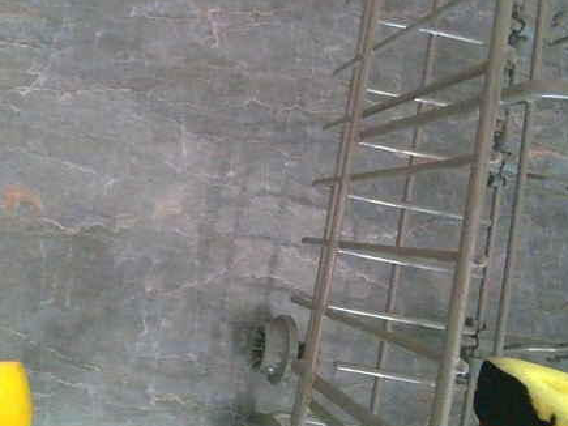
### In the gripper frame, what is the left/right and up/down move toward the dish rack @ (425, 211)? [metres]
right by 0.110 and down by 0.077

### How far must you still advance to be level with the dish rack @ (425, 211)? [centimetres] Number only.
21.9

